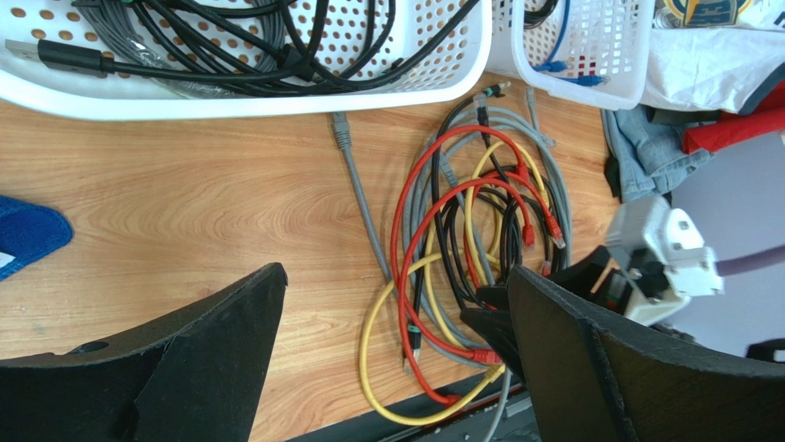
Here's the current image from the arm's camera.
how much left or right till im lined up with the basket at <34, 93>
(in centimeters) 15.0cm left.
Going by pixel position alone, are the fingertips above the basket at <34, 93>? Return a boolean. False.
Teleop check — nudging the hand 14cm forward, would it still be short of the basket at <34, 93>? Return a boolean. False
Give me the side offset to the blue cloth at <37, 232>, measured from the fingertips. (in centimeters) 19.9cm left.
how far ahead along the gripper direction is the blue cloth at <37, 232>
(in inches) 2.1in.
